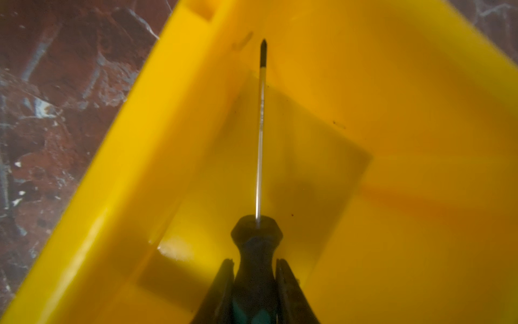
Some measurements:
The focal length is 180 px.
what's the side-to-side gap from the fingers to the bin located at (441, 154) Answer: About 3.3 in right.
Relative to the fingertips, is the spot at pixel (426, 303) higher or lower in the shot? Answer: In the shot, the spot at pixel (426, 303) appears lower than the fingertips.
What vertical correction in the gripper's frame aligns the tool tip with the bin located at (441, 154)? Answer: You'd move 2.1 in up.
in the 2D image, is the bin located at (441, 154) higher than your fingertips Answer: Yes.
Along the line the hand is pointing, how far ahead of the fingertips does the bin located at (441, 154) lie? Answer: 0.5 in.
